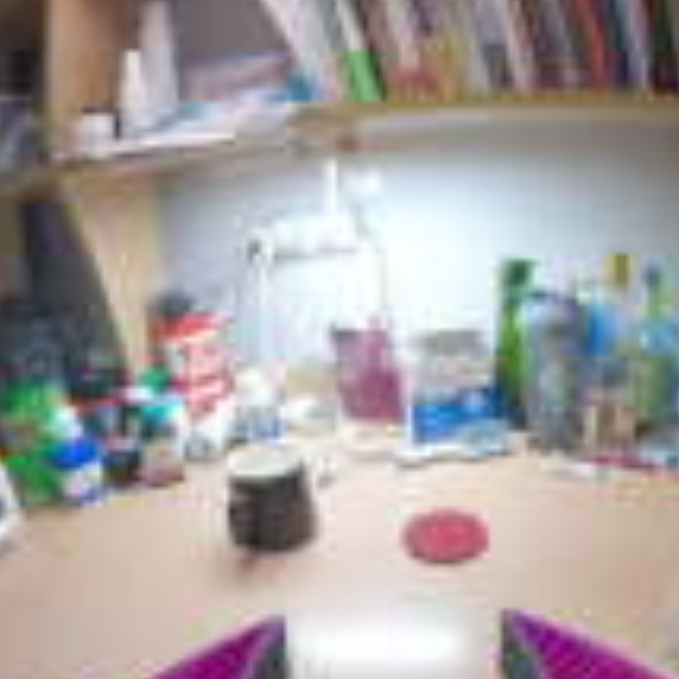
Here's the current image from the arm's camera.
Distance of point (168, 187) from the lens, in cm? No need to be exact. Answer in a sentence. Answer: The estimated depth of point (168, 187) from the camera is 109 cm.
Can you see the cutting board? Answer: nope
Locate the dark mug with one point. Answer: (269, 498)
Where in the image can you see a pale wooden desk? Answer: (345, 631)
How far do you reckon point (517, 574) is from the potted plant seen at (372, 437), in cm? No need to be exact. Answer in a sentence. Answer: I'd need a view that shows the potted plant, and this one doesn't.
